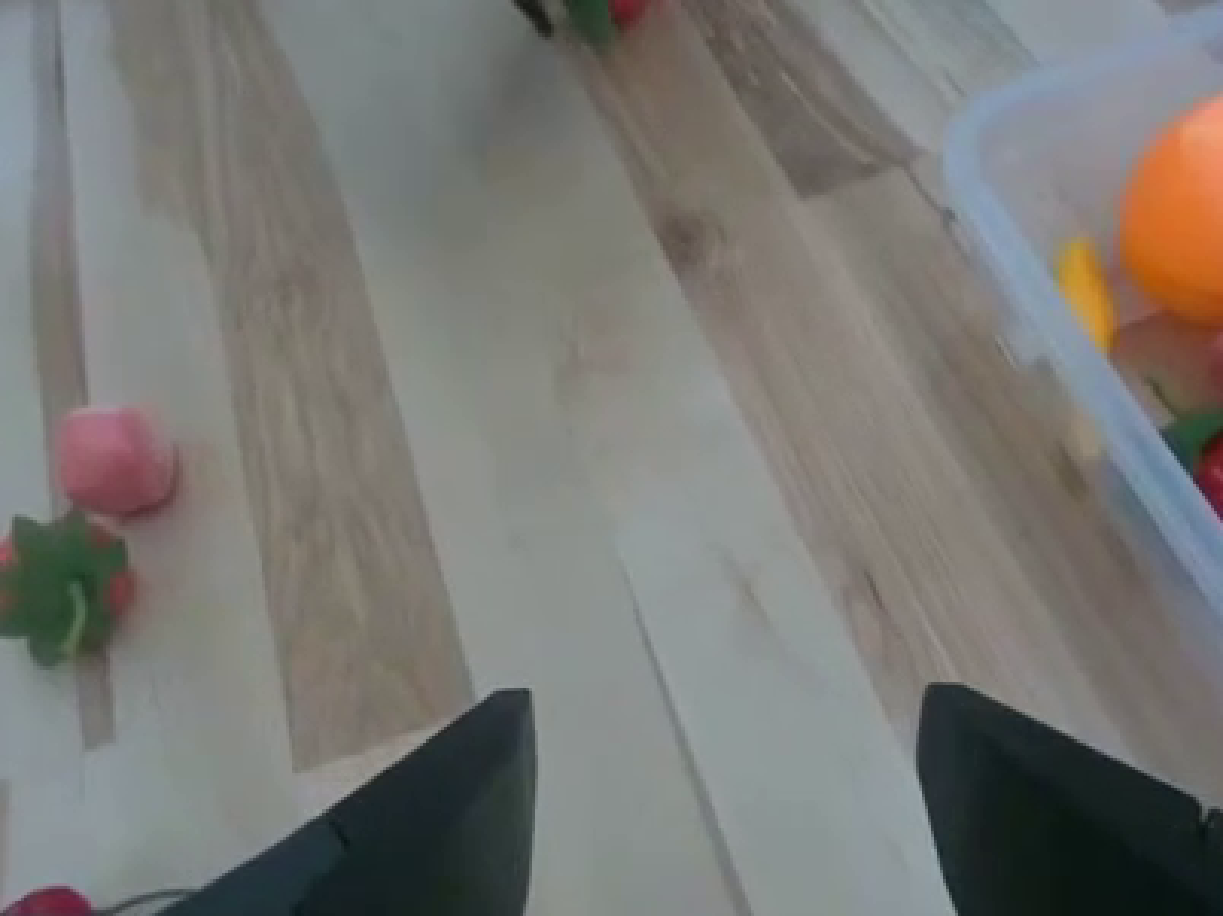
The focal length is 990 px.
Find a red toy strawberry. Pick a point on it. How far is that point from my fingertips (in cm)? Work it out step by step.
Where the fingertips would meet: pixel (733, 723), depth ≈ 10.9 cm
Red toy strawberry: pixel (56, 579), depth ≈ 23.9 cm
Forward = object depth − fingertip depth = 23.9 − 10.9 = 13.0 cm
Right of the fingertips ≈ -15.2 cm
Down from the fingertips ≈ -1.2 cm
Total distance = √(forward² + right² + down²) = √(13.0² + (-15.2)² + (-1.2)²) = 20.0 cm
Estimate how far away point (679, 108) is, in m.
0.319
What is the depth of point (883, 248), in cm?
28.1
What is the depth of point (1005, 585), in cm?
23.2
